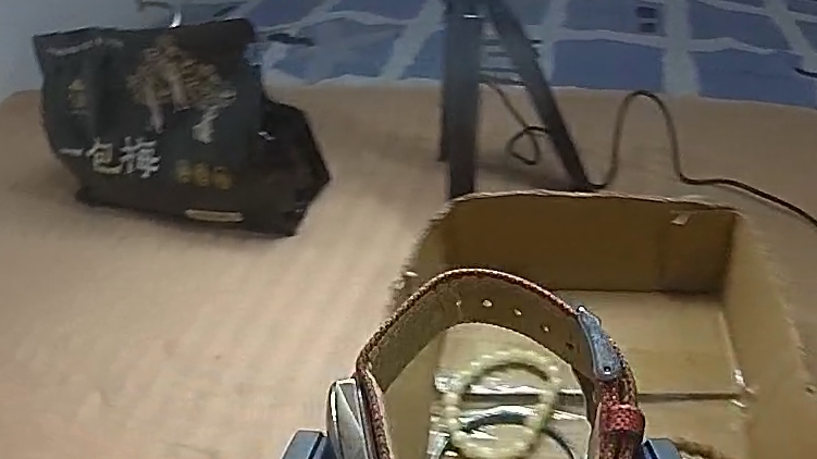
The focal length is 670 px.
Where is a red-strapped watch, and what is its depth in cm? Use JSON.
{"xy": [492, 297], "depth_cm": 13.2}
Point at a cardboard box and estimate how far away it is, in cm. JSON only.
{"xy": [679, 277], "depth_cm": 36.8}
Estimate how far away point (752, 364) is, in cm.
31.0
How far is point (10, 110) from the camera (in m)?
0.627
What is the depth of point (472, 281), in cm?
13.1
